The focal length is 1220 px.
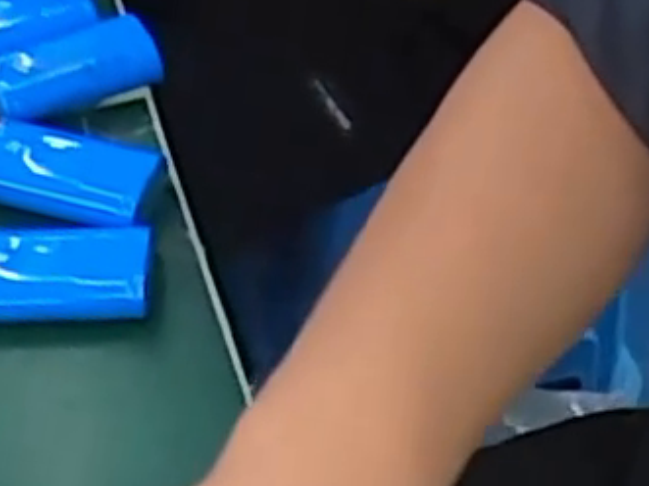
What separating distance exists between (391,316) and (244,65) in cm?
43.7

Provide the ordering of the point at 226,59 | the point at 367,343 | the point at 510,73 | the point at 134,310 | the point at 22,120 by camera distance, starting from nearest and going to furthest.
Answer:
the point at 367,343
the point at 510,73
the point at 134,310
the point at 22,120
the point at 226,59

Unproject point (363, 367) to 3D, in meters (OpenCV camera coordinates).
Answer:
(0.011, 0.035, 0.350)

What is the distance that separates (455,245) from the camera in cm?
35.1

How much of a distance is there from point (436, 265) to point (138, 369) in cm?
14.9

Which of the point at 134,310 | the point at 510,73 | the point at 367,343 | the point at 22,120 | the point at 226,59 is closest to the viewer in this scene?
the point at 367,343

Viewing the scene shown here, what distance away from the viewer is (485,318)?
35.8cm

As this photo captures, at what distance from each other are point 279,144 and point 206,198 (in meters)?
0.07

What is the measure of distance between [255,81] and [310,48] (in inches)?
1.78

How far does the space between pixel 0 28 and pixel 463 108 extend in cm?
21.2

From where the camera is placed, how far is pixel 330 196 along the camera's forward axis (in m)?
0.86

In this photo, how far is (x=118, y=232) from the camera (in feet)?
1.48

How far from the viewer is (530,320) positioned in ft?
1.20

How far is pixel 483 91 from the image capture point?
396 millimetres

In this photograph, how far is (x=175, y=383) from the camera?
45.5cm

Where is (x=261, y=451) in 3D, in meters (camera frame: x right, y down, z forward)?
(-0.017, 0.057, 0.343)

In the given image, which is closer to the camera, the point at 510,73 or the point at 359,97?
the point at 510,73

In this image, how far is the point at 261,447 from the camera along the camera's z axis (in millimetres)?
344

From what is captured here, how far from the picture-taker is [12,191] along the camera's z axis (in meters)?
0.47

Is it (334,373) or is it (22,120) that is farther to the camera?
(22,120)

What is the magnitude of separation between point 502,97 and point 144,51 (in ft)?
0.59

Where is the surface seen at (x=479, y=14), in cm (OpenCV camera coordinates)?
(9.4, -13.9, 73.4)

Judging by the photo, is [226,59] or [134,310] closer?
[134,310]
